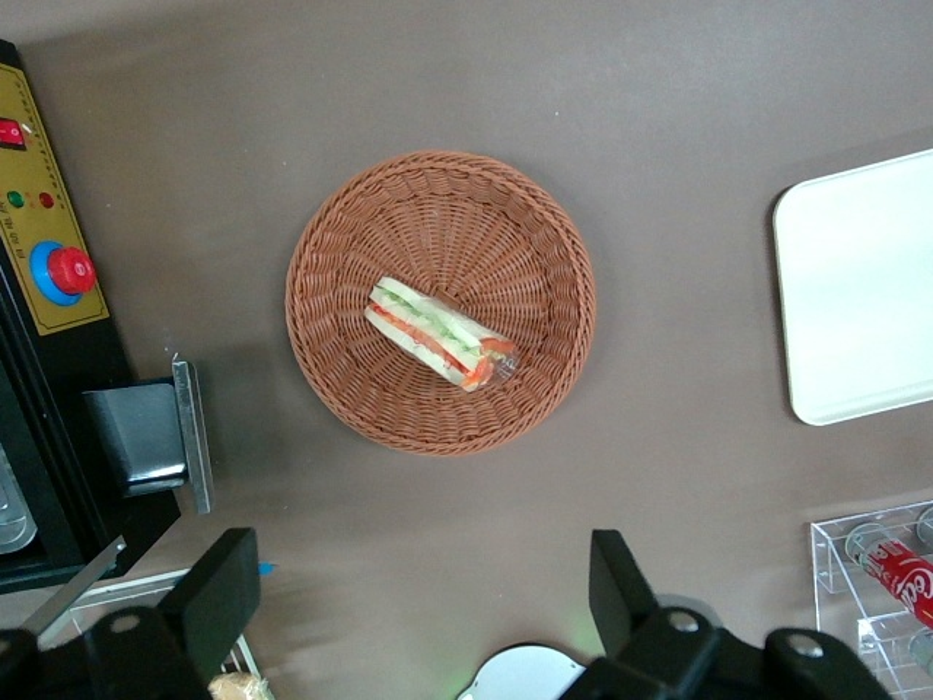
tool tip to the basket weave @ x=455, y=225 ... 42.7 cm
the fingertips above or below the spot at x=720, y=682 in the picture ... above
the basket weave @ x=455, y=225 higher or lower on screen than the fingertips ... higher
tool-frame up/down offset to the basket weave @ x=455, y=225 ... up: 11.5 cm
